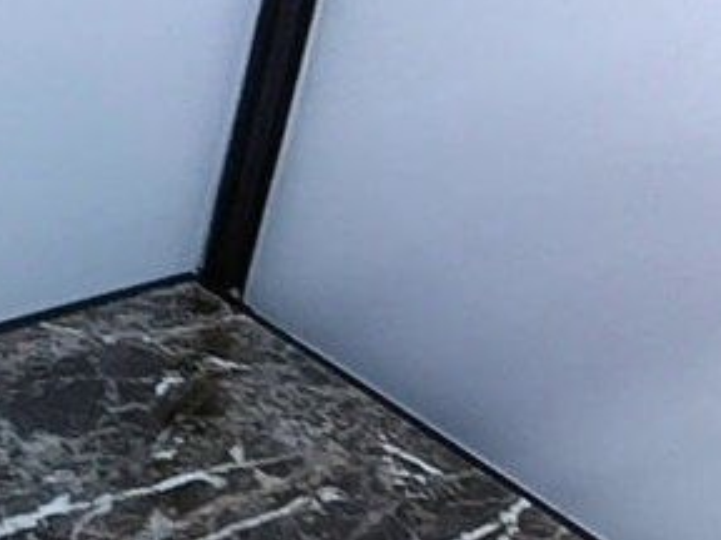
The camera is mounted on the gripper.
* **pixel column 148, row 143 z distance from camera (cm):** 59.0
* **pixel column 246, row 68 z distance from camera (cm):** 63.9
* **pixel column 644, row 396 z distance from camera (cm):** 53.3
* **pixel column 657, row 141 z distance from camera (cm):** 50.2
